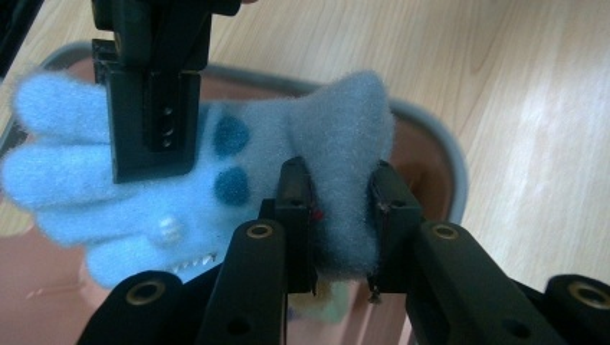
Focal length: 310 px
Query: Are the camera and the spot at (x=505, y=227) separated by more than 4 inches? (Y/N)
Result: Y.
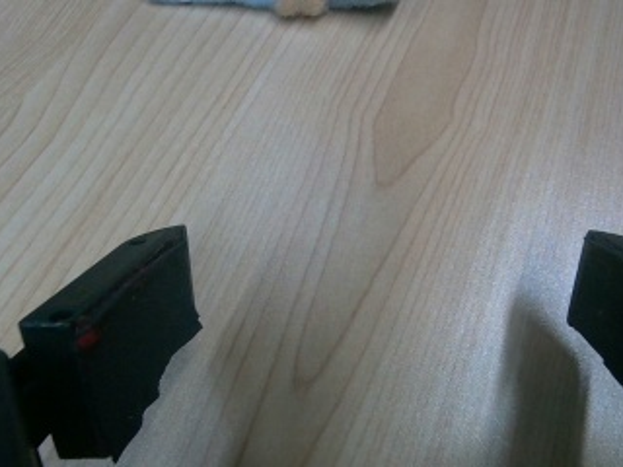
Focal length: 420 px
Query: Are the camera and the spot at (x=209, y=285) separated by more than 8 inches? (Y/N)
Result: N.
